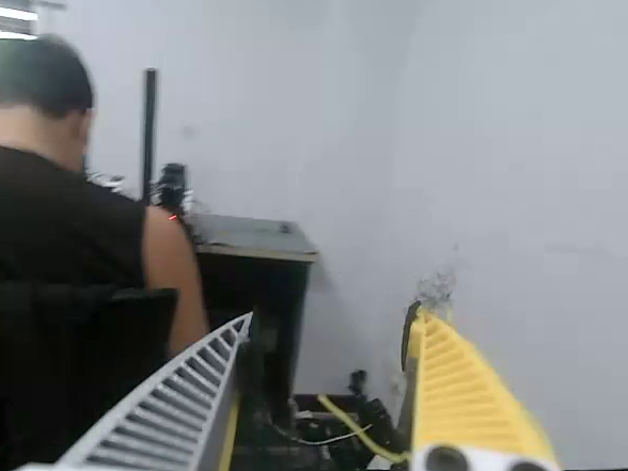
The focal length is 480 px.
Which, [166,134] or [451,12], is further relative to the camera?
[166,134]

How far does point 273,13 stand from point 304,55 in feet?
0.629

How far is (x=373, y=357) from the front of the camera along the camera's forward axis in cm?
185.7

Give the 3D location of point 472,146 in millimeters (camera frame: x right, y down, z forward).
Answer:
(417, -233, 1286)

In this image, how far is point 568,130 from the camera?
3.228 feet

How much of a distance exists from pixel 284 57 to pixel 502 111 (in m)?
0.991

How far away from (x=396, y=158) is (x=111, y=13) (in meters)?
1.193

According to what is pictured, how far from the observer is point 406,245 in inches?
62.57

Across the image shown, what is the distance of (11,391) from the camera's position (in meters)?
0.530

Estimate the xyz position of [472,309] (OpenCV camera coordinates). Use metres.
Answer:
(0.405, 0.188, 1.250)

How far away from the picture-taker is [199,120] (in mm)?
1918

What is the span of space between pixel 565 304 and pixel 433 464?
1.021 meters

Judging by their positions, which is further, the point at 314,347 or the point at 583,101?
the point at 314,347

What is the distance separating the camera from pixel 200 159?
1.944 m

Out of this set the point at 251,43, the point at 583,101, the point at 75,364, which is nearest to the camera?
the point at 75,364

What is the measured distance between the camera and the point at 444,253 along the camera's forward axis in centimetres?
138.5

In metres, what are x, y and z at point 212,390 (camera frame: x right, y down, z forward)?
(-0.020, 0.031, 0.098)

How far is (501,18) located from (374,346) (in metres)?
1.188

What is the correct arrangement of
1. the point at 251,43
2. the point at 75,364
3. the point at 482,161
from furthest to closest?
the point at 251,43
the point at 482,161
the point at 75,364

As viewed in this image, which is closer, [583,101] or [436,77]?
[583,101]

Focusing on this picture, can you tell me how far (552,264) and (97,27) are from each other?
1.750m

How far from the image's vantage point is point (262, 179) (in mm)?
1969

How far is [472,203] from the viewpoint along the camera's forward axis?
1.276 meters
